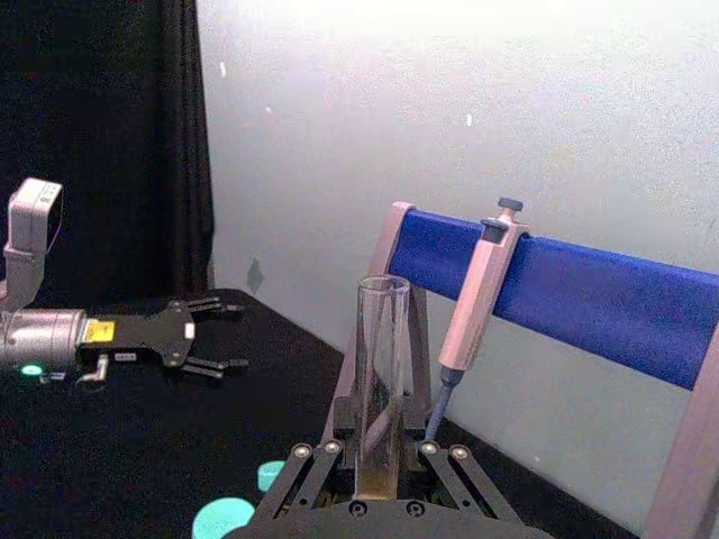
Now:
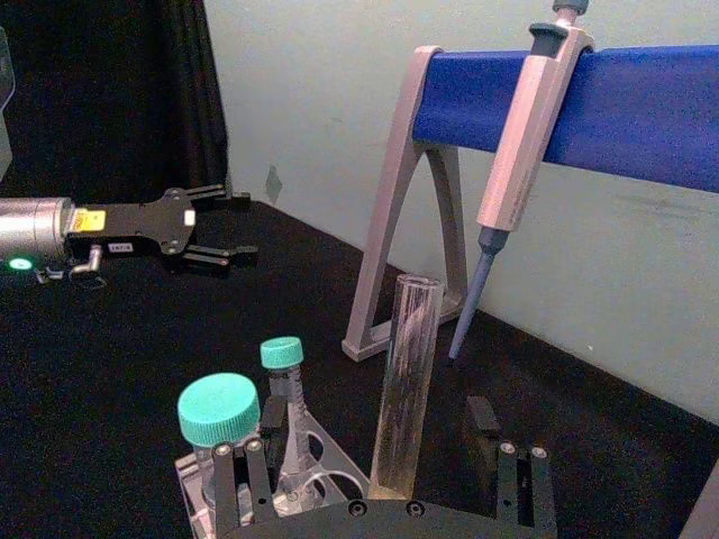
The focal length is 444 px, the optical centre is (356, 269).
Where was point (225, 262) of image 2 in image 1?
[219, 374]
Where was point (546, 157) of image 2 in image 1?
[494, 312]
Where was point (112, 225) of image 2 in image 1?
[120, 336]
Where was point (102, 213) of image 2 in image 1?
[112, 325]
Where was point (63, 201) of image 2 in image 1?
[79, 313]
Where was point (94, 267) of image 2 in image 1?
[102, 376]
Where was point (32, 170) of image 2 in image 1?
hidden
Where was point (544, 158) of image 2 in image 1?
[492, 313]
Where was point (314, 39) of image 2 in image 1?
[304, 160]
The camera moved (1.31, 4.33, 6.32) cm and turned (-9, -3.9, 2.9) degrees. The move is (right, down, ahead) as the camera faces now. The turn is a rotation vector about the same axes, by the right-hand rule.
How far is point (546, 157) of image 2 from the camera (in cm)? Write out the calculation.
In image 1: (494, 312)
Lens distortion: small
Without the rotation = (494, 312) rotated by (9, 3.9, -2.9) degrees = (528, 234)
Parallax in y = 234 - 157 = 77 px
Pixels from centre = 234 - 269 = -35 px
Depth = (focal length * move down - pixels from centre * move ahead) / parallax = (444 * 4.33 - (-35) * 6.32) / 77 = (1922.52 - (-221.2)) / 77 = 2143.72 / 77 = 27.8 cm
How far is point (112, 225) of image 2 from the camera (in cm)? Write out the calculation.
In image 1: (120, 336)
Lens distortion: small
Without the rotation = (120, 336) rotated by (9, 3.9, -2.9) degrees = (162, 275)
Parallax in x = 162 - 112 = 50 px
Pixels from centre = 162 - 356 = -194 px
Depth = (focal length * move right - pixels from centre * move ahead) / parallax = (444 * 1.31 - (-194) * 6.32) / 50 = (581.64 - (-1226.08)) / 50 = 1807.72 / 50 = 36.2 cm
